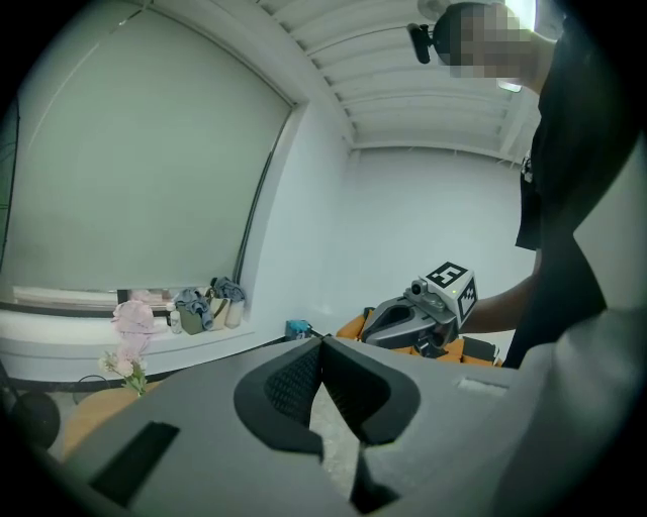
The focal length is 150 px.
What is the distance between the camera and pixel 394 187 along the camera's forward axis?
175.2cm

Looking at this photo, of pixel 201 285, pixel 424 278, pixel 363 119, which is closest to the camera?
pixel 424 278

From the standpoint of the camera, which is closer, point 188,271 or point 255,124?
point 188,271

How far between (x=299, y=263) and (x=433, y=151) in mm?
2254

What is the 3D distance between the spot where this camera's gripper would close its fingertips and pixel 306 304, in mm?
1887

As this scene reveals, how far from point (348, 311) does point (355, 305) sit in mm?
127

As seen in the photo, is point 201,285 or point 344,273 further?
point 344,273

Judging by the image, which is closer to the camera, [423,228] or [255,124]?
[255,124]

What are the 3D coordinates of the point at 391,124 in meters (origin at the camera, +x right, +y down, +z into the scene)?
(0.937, -1.838, 1.576)

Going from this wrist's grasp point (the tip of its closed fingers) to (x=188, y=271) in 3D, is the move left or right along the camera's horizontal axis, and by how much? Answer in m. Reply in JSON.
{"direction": "left", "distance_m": 1.059}

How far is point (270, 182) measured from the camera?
1.257m

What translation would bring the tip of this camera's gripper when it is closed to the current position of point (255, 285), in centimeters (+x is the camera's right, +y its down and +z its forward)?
(-57.8, 16.7, 110.7)

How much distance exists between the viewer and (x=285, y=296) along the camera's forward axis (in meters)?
1.556

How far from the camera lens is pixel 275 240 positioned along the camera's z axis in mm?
1304

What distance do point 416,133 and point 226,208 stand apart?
2.473 m

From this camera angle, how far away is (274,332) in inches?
59.86

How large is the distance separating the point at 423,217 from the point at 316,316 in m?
1.874

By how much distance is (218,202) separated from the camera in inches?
41.85

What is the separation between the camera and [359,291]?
1.862 m

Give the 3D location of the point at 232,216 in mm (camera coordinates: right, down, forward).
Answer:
(-790, -372, 1191)

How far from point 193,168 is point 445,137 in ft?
9.016

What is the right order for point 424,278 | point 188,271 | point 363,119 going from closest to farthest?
point 424,278 < point 188,271 < point 363,119

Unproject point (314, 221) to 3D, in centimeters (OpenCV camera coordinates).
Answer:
(-9.2, -42.8, 170.5)

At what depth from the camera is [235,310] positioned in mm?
1077

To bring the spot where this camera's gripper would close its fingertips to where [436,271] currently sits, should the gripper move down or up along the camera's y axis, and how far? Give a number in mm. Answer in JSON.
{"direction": "up", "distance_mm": 33}

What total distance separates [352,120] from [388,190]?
45.50 inches

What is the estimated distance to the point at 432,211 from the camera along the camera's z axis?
1524mm
